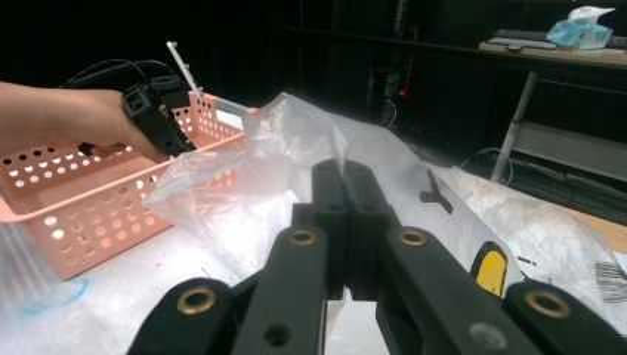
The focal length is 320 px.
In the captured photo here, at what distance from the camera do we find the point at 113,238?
1.033 feet

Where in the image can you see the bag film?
(296,139)

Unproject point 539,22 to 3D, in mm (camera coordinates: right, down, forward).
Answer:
(1022, -698, 1442)

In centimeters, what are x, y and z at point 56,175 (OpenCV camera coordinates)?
(-34.2, -0.3, 42.7)

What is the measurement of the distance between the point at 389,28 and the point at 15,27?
1664 mm

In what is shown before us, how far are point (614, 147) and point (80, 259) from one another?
5.754 ft

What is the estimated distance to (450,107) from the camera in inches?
71.13

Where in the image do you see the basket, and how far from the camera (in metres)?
(89, 200), 0.283 metres

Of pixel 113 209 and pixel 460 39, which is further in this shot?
pixel 460 39

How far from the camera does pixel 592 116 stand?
4.345 feet

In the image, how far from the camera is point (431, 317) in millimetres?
52

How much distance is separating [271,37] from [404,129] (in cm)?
104.3

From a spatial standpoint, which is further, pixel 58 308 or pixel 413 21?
pixel 413 21

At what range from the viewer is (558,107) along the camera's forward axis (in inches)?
54.44

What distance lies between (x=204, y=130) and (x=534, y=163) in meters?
1.68

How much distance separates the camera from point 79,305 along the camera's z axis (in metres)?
0.28

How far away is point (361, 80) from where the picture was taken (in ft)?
5.60

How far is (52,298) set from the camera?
28.2cm

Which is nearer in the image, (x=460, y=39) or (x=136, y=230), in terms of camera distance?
(x=136, y=230)
